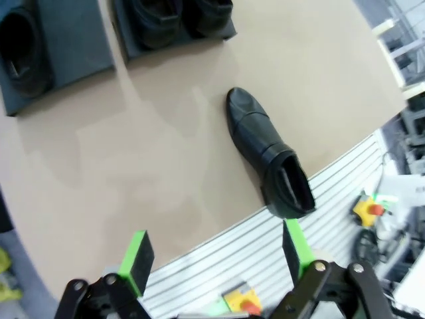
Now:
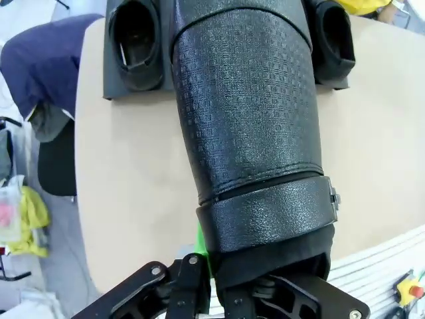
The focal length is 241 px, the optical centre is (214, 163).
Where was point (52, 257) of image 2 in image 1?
[27, 295]
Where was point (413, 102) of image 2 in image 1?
[314, 33]
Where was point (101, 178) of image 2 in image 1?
[27, 194]
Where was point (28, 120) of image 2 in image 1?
out of view
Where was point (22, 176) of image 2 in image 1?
out of view
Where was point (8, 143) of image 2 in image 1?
out of view
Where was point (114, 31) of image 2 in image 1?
[1, 50]
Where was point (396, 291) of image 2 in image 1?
[355, 215]
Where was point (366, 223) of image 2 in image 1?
hidden
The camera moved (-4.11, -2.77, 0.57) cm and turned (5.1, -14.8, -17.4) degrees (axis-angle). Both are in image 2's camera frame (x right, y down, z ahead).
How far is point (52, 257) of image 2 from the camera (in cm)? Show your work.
Same point in image 1: (27, 295)
Lens distortion: too large to triangulate
Depth ≈ 121.2 cm
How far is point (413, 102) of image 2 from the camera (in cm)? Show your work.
Same point in image 1: (314, 33)
Lens distortion: too large to triangulate
Depth ≈ 48.1 cm
